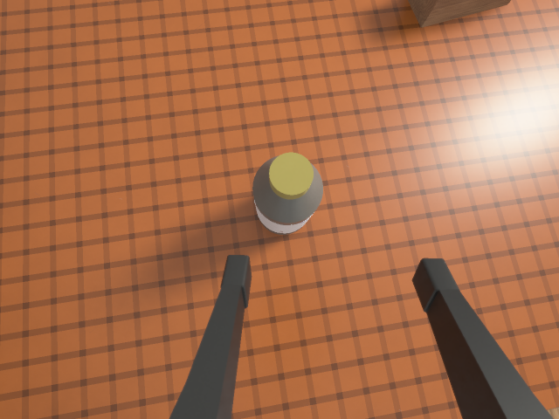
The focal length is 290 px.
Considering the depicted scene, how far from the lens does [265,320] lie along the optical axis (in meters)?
0.29

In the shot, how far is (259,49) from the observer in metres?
0.35

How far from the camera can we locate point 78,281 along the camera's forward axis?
29.3 centimetres

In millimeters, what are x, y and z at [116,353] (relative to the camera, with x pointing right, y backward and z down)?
(-156, -282, 138)

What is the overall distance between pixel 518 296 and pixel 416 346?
122 mm

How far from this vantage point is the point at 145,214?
0.31 metres

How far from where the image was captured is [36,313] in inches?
11.26

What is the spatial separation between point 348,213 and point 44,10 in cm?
43.4

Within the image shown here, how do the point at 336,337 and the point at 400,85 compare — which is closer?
the point at 336,337

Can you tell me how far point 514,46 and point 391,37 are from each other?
0.15 m

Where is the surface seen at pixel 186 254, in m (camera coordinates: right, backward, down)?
(-0.096, -0.302, 0.046)

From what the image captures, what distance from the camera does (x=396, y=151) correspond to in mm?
332

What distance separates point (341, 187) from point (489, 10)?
0.31 metres

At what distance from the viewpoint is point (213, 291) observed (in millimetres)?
296

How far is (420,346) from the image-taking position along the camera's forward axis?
292mm

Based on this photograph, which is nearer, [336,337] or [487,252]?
[336,337]

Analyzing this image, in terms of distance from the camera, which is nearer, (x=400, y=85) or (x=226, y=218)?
(x=226, y=218)
